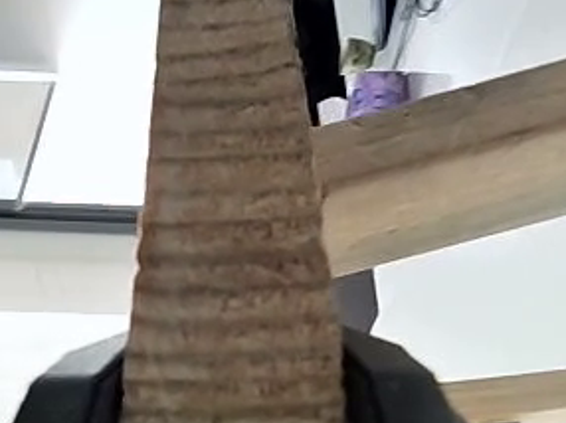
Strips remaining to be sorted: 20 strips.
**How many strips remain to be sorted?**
20 strips.

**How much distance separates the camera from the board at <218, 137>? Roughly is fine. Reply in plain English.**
I'd say 4 inches.

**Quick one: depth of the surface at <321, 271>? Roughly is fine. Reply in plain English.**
It's roughly 3 inches from the lens.

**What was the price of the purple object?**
The photo cannot show its price.

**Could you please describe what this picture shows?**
The picture shows a brown, ridged strip extending up from between dark gripper fingers, with pale wooden pieces, white surfaces and a small purple object behind it.

